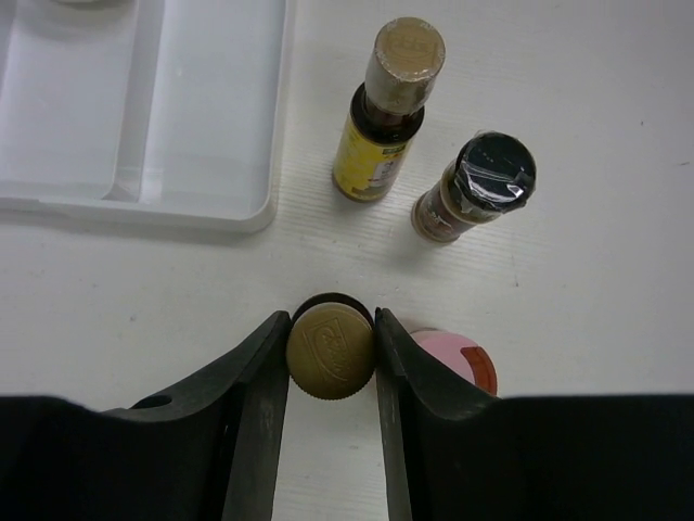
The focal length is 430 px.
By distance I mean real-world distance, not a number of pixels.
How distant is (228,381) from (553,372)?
28.1 centimetres

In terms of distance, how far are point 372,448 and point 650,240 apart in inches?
10.21

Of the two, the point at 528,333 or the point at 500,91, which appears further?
the point at 500,91

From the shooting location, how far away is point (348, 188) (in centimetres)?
28.2

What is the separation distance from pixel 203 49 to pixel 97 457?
331 mm

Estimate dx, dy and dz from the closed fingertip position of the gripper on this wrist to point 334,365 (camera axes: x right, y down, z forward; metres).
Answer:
(0.001, 0.011, -0.022)

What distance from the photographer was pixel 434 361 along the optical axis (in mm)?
96

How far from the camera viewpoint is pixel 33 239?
285 mm

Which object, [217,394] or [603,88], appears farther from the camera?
[603,88]

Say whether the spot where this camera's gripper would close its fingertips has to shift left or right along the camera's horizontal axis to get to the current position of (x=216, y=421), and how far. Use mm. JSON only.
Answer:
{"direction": "left", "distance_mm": 16}

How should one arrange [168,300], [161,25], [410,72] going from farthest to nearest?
[161,25] > [168,300] > [410,72]

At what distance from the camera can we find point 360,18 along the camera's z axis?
1.075 ft

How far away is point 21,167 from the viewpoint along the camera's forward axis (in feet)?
0.94

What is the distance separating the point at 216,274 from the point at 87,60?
179mm

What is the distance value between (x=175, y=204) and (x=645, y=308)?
0.35 metres

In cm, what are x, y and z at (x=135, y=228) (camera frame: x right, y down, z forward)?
(-14.6, -2.4, 29.1)

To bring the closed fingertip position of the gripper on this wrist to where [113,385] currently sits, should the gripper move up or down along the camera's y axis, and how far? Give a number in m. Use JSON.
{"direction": "down", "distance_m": 0.060}

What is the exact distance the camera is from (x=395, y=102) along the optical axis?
17.6 centimetres

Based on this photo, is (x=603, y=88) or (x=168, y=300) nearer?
(x=168, y=300)

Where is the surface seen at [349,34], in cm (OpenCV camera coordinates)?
(0.0, -17.5, 32.5)

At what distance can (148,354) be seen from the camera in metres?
0.28

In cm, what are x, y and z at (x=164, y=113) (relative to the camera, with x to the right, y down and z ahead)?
(-13.1, -10.7, 30.2)

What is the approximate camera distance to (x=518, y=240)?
31.5cm

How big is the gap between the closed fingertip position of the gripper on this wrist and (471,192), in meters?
0.10

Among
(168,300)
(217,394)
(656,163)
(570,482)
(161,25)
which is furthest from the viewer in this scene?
(656,163)

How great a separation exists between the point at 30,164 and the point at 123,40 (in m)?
0.11

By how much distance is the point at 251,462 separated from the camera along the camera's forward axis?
0.09 metres
